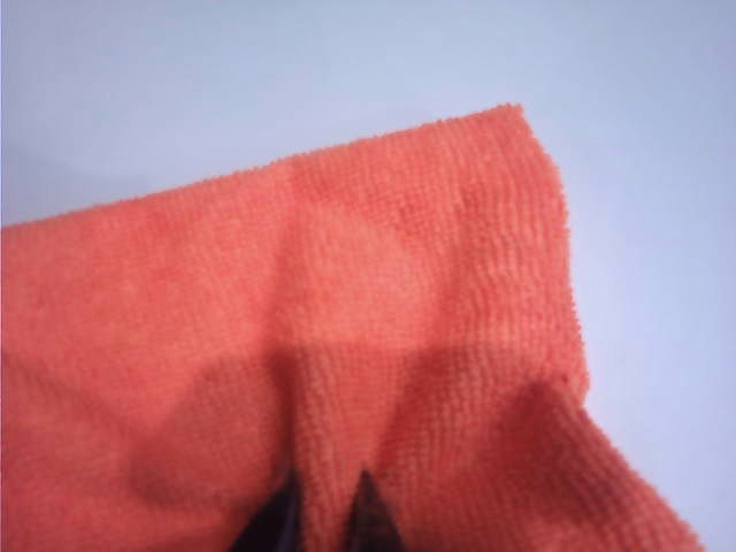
**Is the orange cloth at (345, 346) out past 8 inches from the camera?**
no

**Quick check: how far is the orange cloth at (345, 346) from pixel (303, 99)?**
approx 3 inches

**Give me the range from the camera to pixel (583, 312).**
I'd estimate 5 inches.

**Depth to pixel (303, 99), please.**
Maybe 6 inches.

**What's the range from the camera to pixel (110, 63)?**
Close to 6 inches.

**What's the depth to pixel (260, 491)?**
Somewhere near 4 inches.

**Depth estimate for pixel (496, 204), please.**
4 inches.

